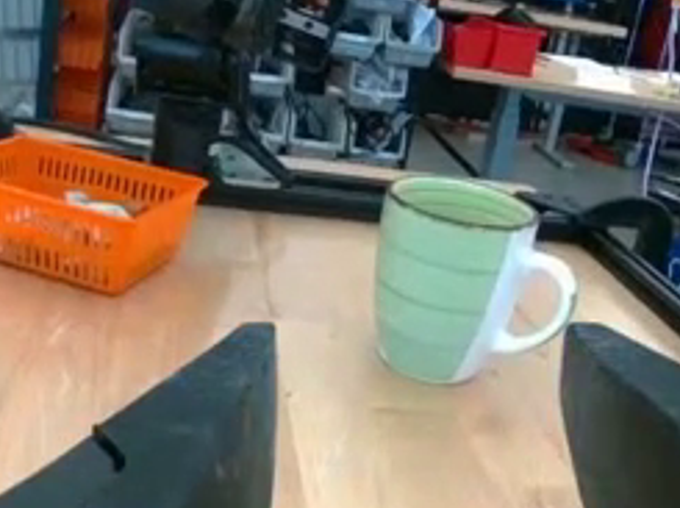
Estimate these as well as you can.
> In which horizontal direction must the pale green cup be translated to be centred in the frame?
Left
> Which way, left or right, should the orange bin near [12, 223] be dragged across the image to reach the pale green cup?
Right
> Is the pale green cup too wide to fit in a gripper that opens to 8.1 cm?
Yes
